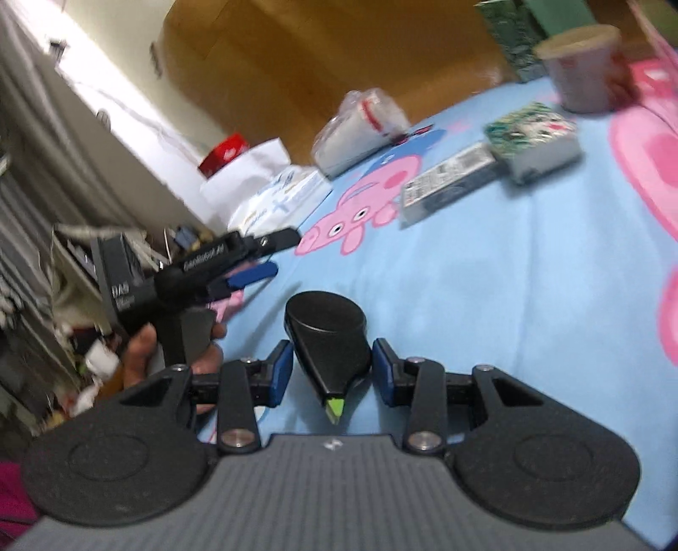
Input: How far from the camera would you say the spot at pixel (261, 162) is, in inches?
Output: about 18.0in
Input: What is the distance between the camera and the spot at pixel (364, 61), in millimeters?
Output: about 455mm
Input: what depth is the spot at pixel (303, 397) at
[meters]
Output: about 0.180m
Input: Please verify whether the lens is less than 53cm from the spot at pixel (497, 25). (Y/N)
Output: Y
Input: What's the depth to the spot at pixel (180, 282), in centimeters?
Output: about 21.5cm
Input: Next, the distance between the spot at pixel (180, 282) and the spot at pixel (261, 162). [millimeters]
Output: about 299mm
